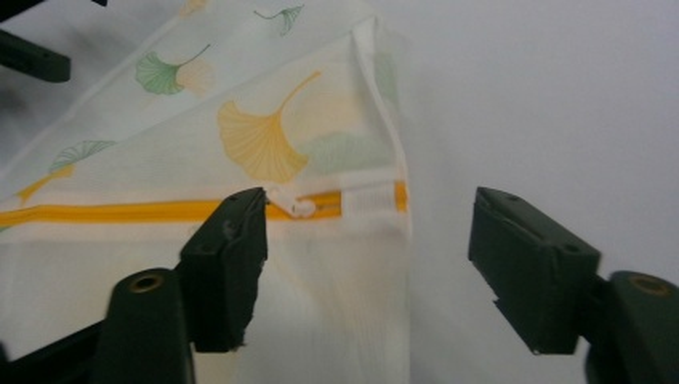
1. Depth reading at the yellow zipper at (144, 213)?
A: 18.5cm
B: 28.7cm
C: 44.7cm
A
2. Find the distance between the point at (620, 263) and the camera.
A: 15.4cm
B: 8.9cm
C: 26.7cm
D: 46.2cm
A
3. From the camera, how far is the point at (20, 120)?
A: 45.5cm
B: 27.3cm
B
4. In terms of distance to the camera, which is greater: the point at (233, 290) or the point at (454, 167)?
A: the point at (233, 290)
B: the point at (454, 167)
B
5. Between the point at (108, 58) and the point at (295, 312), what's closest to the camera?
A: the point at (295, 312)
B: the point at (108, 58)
A
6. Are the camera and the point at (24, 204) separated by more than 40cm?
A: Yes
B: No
B
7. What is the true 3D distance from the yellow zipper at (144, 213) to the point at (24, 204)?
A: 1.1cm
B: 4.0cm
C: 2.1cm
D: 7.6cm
D
